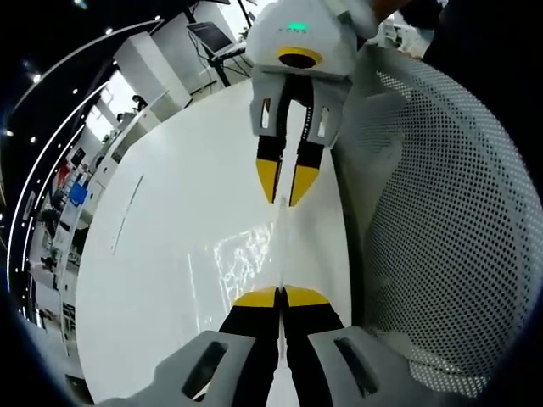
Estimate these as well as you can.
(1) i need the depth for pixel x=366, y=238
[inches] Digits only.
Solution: 7.4
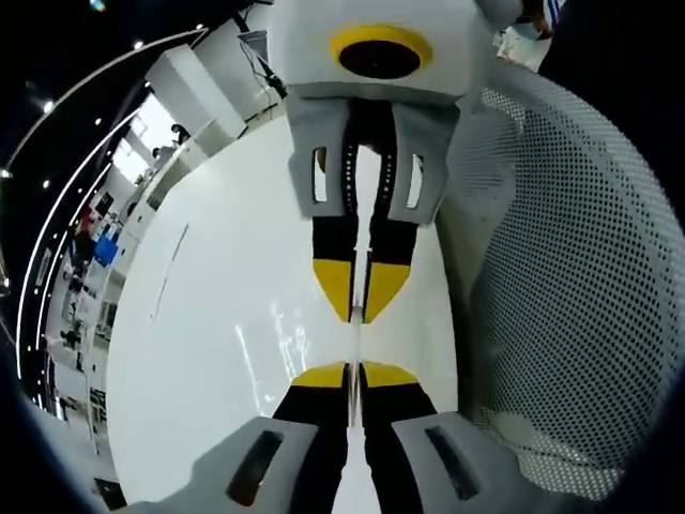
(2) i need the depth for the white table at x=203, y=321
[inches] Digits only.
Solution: 11.6
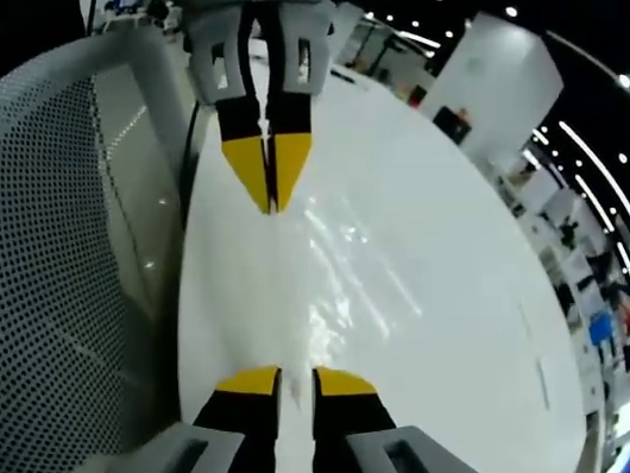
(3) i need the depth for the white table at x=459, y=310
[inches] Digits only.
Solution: 11.1
